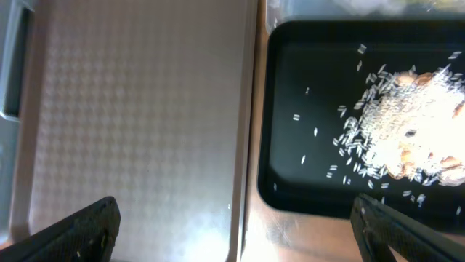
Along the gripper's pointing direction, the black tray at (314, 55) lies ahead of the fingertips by 20.3 centimeters.
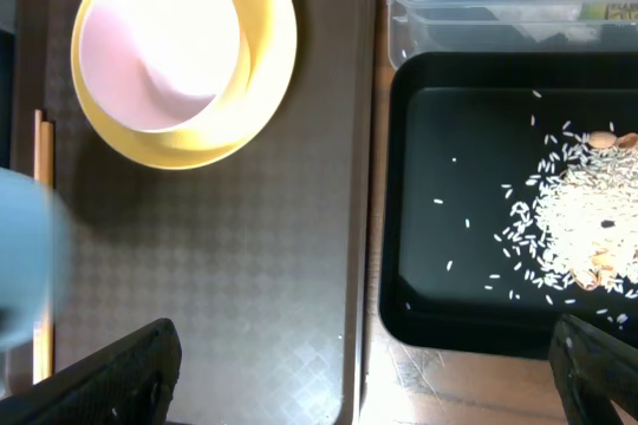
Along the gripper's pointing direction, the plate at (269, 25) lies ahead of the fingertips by 24.6 centimeters.
